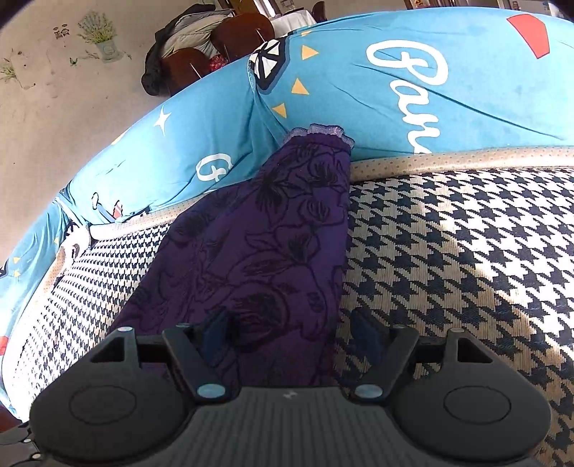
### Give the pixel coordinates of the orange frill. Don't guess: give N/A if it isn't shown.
N/A

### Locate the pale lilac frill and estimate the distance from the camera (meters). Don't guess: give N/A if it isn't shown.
(328, 131), 0.248 meters

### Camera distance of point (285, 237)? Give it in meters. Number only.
0.177

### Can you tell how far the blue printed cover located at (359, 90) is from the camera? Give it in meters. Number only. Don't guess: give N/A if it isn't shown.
0.241

